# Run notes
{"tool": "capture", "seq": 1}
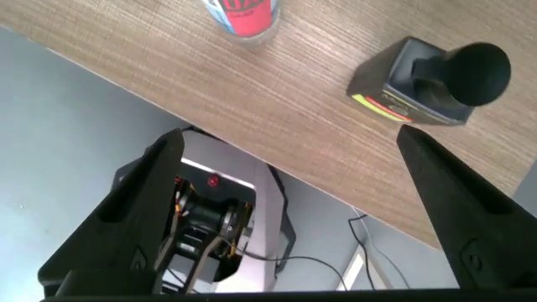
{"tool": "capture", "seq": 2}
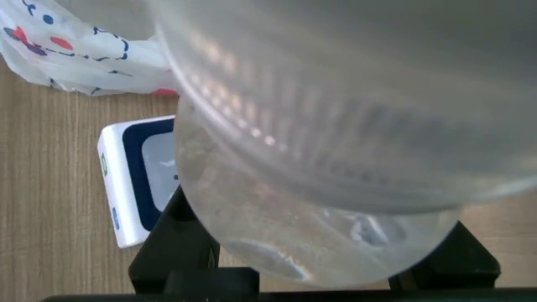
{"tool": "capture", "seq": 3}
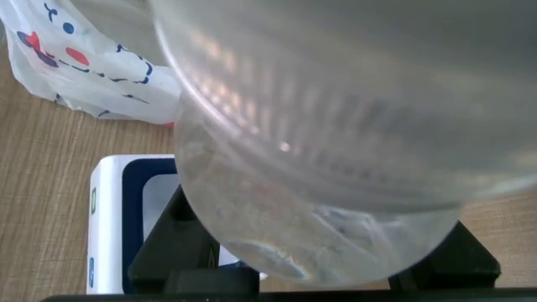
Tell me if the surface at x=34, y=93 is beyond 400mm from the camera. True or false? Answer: false
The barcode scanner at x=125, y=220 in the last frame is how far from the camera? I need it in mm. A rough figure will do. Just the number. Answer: 171
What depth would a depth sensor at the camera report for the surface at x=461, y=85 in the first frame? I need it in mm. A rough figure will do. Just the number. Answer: 135
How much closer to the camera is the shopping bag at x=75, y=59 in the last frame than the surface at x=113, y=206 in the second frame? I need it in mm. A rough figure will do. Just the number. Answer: 41
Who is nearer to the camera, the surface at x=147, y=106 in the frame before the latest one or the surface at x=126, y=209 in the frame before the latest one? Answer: surface at x=126, y=209 in the frame before the latest one
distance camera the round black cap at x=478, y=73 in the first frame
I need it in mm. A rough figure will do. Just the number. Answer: 132
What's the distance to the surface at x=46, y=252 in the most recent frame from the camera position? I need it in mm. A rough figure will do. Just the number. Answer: 187
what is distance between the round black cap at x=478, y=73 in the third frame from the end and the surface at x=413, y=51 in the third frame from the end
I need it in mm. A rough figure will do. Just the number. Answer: 46
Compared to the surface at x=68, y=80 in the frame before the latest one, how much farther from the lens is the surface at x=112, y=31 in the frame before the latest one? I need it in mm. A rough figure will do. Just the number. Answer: 40
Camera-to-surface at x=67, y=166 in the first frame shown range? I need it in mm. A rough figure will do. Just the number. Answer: 1032
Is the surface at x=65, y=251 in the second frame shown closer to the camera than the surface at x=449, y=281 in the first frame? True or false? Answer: true
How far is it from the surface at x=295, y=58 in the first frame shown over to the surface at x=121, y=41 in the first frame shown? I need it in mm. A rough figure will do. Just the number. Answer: 172
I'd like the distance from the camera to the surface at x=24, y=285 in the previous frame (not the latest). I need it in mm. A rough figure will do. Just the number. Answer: 205
